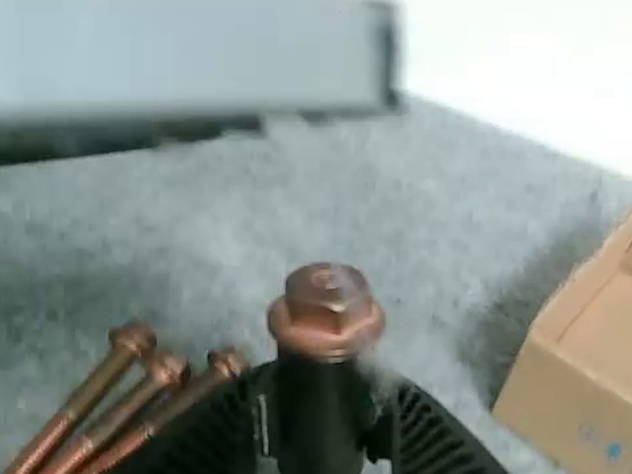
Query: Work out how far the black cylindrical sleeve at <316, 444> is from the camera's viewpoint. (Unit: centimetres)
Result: ~11.2 cm
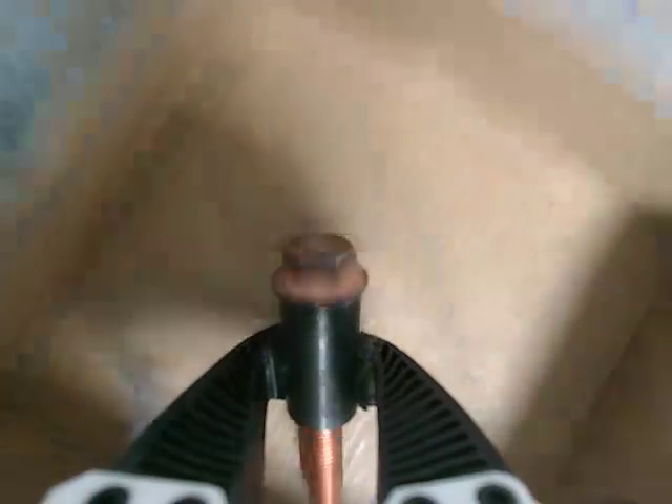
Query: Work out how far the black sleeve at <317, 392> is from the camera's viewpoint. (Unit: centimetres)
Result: ~11.2 cm
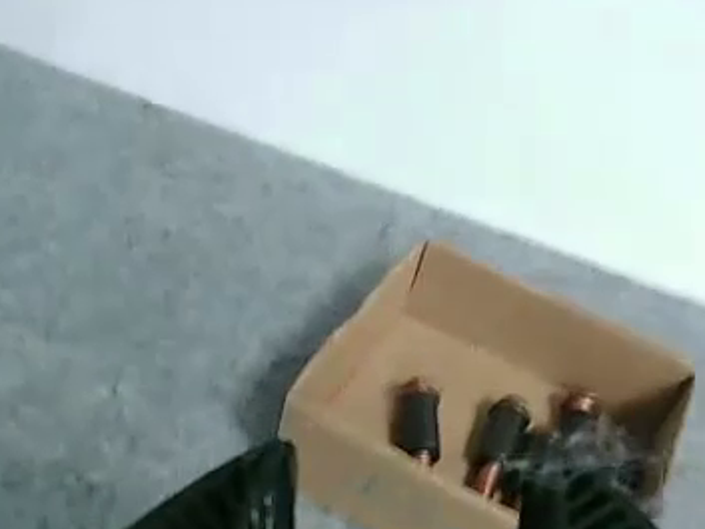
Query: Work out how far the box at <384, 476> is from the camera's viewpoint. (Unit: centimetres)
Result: ~35.5 cm
